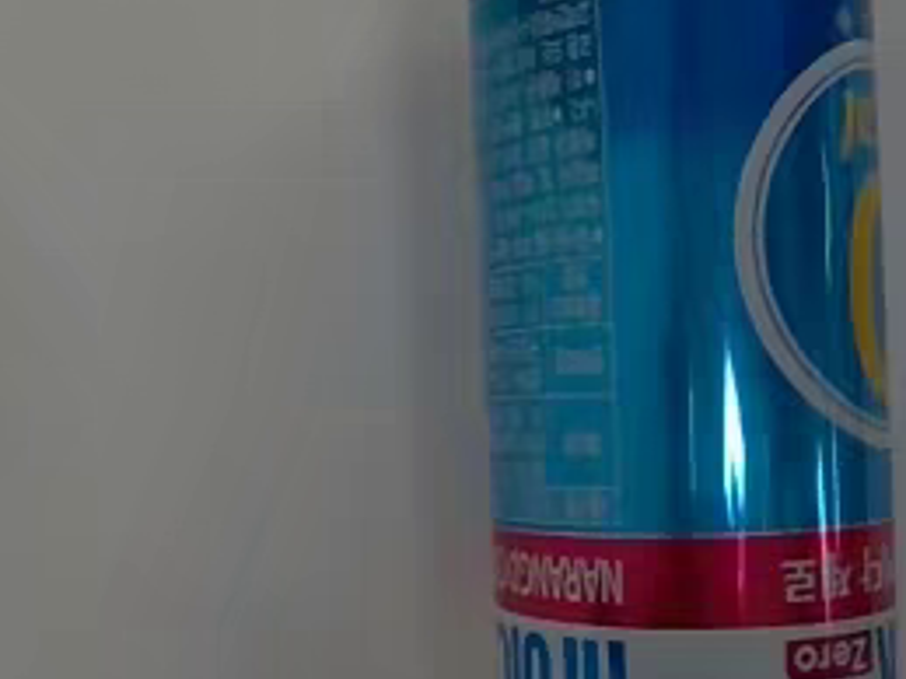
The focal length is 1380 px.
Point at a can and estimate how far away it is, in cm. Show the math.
Pixel: (687, 442)
Opposite edges: (488, 441), (890, 424)
Size in pixels = sqrt((890 - 488)**2 + (441 - 424)**2) = 402 px
Actual size ~ 5.0 cm
Distance = focal length * actual size / size in pixels = 1380 * 5.0 / 402 = 17.2 cm
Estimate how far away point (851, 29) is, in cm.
16.9
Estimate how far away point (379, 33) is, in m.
0.22
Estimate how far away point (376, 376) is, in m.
0.22
